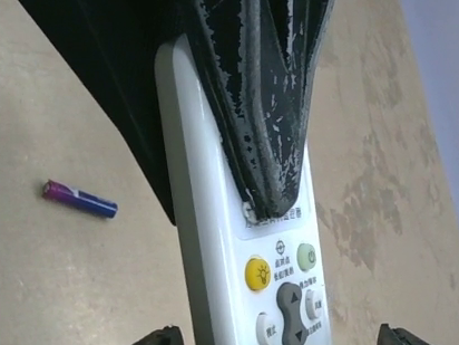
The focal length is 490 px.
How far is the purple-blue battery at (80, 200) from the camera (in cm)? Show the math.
Real size ~ 4.4 cm
Edge pixels: (44, 188), (116, 213)
Apparent size = sqrt((116 - 44)**2 + (213 - 188)**2) = 76 px
Distance from the camera = focal length * real size / apparent size = 490 * 4.4 / 76 = 28.4 cm
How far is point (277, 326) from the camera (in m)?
0.12
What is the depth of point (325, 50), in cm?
52.8
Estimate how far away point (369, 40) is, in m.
0.61
